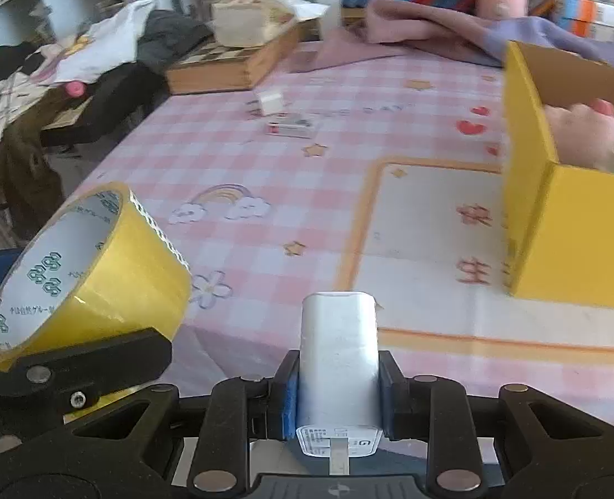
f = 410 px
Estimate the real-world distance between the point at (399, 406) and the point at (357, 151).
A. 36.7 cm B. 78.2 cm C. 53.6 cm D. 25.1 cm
A. 36.7 cm
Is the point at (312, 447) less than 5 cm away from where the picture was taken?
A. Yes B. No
B. No
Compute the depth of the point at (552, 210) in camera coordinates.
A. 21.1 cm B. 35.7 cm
A. 21.1 cm
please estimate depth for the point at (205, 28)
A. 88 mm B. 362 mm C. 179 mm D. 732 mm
D. 732 mm
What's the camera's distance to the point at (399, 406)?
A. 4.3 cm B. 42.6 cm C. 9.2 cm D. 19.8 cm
C. 9.2 cm
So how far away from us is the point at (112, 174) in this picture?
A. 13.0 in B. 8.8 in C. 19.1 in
C. 19.1 in
